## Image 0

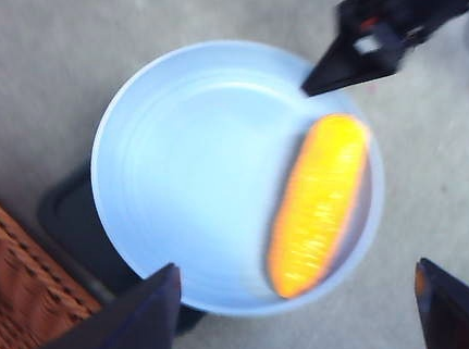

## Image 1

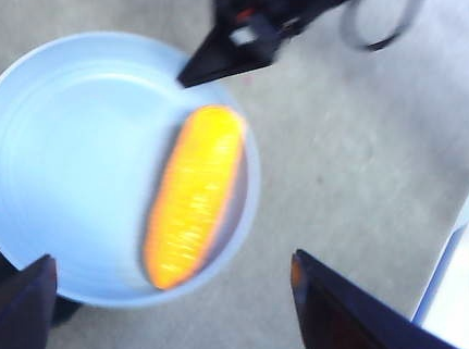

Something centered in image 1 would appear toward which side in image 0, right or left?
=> Right
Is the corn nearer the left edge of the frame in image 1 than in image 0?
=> Yes
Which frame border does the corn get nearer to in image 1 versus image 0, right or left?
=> Left
